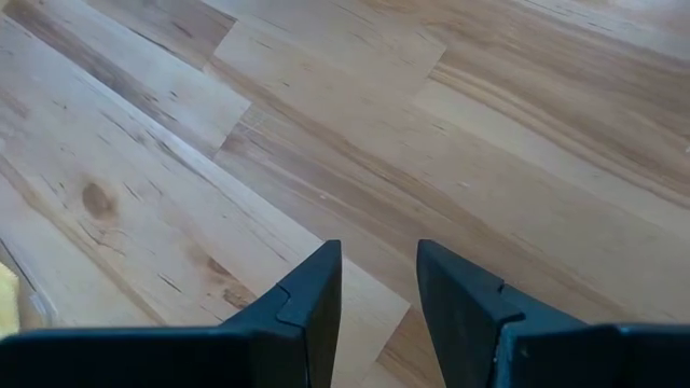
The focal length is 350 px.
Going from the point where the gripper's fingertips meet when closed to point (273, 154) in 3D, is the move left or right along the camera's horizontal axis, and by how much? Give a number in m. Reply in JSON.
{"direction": "left", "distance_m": 0.056}

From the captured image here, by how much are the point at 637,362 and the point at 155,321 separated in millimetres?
224

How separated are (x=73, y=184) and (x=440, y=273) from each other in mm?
265

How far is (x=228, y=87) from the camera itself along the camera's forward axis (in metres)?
0.226

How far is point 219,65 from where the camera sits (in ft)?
0.762

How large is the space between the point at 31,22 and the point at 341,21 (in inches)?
10.92

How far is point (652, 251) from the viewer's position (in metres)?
0.149

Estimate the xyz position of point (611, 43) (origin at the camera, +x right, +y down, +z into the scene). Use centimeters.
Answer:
(13.0, -7.6, 17.3)

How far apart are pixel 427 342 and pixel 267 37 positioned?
205 millimetres

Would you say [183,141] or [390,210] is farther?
[183,141]

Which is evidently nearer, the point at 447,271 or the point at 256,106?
the point at 447,271

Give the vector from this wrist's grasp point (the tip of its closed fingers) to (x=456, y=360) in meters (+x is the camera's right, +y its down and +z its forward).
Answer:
(0.013, 0.018, -0.031)

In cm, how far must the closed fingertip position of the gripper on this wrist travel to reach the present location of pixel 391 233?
7.0

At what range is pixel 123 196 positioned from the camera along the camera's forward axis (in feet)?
0.742

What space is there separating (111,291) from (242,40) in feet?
0.588

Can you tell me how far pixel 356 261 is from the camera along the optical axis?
179mm

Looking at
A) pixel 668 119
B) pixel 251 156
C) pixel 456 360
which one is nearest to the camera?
pixel 456 360

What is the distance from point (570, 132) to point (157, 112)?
24.8 cm

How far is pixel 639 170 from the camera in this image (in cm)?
15.7

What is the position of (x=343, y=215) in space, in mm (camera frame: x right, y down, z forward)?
(-4, 11, 187)

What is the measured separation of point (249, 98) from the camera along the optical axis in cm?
22.0

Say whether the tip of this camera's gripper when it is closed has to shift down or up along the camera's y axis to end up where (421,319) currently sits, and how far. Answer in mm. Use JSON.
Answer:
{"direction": "down", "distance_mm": 40}

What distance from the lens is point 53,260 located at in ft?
0.749

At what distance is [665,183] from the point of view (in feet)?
0.504

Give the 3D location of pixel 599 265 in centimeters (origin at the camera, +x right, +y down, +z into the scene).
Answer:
(10.9, 3.1, 15.2)

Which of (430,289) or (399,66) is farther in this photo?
(399,66)

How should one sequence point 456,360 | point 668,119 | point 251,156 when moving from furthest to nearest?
point 251,156
point 668,119
point 456,360
